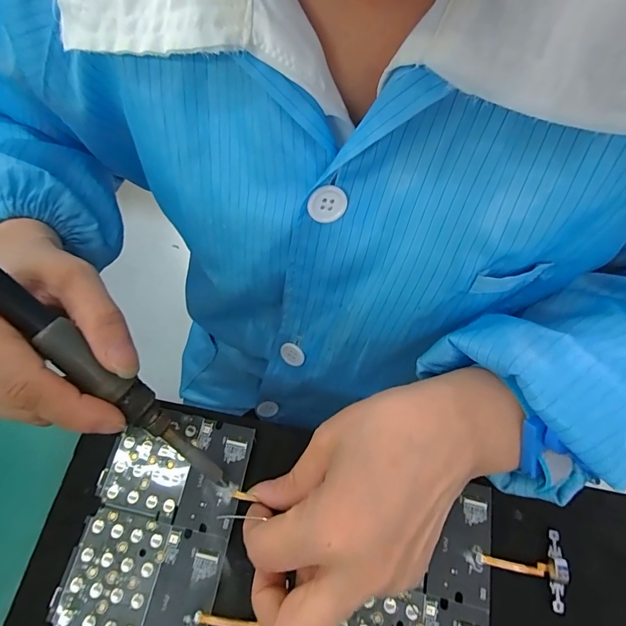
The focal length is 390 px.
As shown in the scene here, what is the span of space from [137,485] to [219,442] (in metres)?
0.049

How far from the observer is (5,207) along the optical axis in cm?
22.6

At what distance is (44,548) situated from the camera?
0.220 meters

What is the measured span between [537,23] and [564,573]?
25.1 centimetres

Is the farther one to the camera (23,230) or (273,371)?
(273,371)

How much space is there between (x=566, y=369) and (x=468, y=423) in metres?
0.047

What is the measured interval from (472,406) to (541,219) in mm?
94

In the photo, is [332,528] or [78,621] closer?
[332,528]

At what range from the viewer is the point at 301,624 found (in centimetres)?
15.9

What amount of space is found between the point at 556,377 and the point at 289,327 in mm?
167

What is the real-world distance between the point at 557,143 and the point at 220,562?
26.3cm

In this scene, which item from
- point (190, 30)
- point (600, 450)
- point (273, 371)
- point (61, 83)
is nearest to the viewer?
point (190, 30)

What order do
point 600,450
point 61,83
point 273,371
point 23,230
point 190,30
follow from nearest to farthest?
1. point 190,30
2. point 600,450
3. point 61,83
4. point 23,230
5. point 273,371

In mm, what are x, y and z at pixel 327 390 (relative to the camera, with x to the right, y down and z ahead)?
(12, 59, 310)

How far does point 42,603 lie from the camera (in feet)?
0.684

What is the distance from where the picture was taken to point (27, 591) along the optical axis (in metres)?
0.212

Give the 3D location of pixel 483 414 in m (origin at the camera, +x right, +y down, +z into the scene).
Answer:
(0.079, 0.046, 0.186)

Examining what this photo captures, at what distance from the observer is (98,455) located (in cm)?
23.6

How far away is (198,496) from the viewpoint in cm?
22.4

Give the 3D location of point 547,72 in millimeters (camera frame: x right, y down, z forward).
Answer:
(81, -84, 127)

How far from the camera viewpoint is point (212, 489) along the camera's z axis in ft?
0.739

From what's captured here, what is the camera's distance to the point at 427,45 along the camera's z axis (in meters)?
0.131
